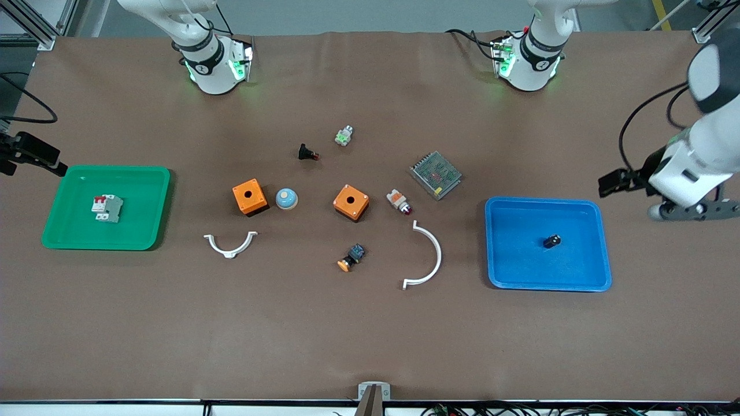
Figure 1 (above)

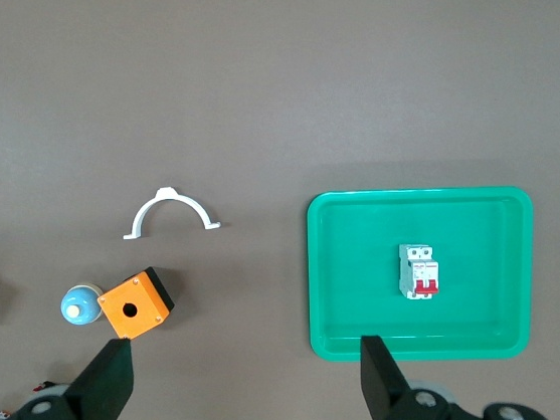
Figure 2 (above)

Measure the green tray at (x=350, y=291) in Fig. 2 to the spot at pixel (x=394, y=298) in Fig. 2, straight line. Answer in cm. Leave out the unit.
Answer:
7.1
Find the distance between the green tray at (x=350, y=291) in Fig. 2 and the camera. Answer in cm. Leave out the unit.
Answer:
62.2
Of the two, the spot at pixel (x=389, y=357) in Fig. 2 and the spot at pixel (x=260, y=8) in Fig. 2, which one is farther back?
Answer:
spot at pixel (x=260, y=8) in Fig. 2
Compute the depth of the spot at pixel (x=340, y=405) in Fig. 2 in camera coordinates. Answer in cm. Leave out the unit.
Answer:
64.3
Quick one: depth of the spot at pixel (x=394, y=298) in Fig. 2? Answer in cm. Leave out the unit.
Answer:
62.2
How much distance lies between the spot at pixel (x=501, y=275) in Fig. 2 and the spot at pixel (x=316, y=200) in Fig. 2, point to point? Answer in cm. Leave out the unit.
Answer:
31.7
